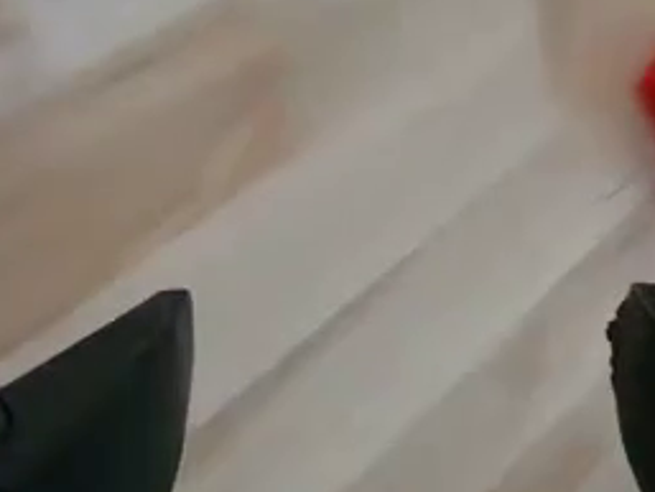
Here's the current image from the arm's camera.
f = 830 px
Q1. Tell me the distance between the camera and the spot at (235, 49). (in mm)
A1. 188 millimetres.

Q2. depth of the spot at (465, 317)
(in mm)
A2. 249 millimetres.

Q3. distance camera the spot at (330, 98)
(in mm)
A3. 206 millimetres.

